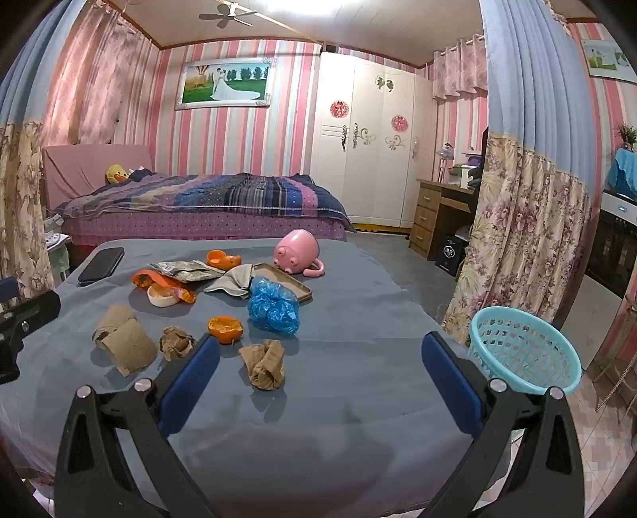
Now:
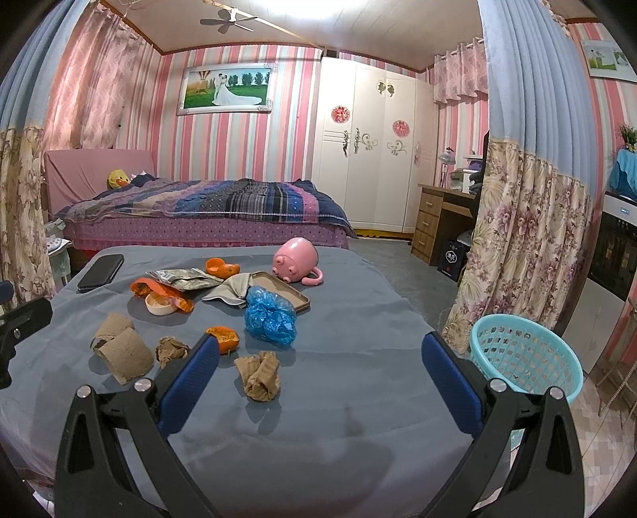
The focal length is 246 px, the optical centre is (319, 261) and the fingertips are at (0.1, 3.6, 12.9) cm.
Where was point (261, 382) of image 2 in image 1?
[267, 370]
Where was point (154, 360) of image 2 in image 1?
[157, 351]
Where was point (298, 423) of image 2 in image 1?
[302, 413]
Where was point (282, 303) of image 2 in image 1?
[285, 293]
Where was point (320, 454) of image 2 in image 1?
[323, 444]
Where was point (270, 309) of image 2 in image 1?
[273, 298]
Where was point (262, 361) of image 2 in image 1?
[267, 349]
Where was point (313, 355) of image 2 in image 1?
[316, 343]
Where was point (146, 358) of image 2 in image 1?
[149, 348]
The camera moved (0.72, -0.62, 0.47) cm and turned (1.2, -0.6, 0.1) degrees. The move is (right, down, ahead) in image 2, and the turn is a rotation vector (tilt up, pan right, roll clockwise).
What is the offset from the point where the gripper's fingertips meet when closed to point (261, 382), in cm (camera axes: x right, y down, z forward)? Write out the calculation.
Match in image 1: (267, 370)
Lens distortion: too large to triangulate
Estimated depth ≈ 20.6 cm
Right of the camera ≈ -5.4 cm
Down from the camera ≈ 11.4 cm
From the fingertips = (right, down, depth) - fingertips = (-5.4, 11.4, 20.6) - (0.1, 3.6, 12.9) = (-5.5, 7.8, 7.7) cm
Would closing now pinch that exact spot? no
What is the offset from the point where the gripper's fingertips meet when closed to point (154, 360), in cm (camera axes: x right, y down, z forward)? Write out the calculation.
Match in image 1: (157, 351)
Lens distortion: too large to triangulate
Estimated depth ≈ 23.3 cm
Right of the camera ≈ -20.2 cm
Down from the camera ≈ 12.2 cm
From the fingertips = (right, down, depth) - fingertips = (-20.2, 12.2, 23.3) - (0.1, 3.6, 12.9) = (-20.3, 8.6, 10.4) cm
Would closing now pinch that exact spot? no
